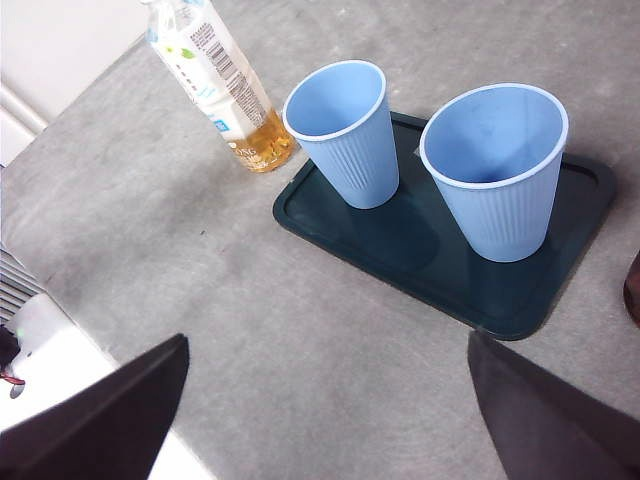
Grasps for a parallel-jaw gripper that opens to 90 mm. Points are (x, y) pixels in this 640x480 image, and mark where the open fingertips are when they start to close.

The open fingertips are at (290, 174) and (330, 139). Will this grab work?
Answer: Yes

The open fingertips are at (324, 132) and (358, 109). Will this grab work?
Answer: No

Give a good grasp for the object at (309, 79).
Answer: [[295, 150], [396, 97]]

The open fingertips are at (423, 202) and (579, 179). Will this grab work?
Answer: Yes

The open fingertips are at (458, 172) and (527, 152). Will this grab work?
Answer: No

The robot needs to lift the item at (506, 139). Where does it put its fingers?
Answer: [[422, 175], [571, 149]]

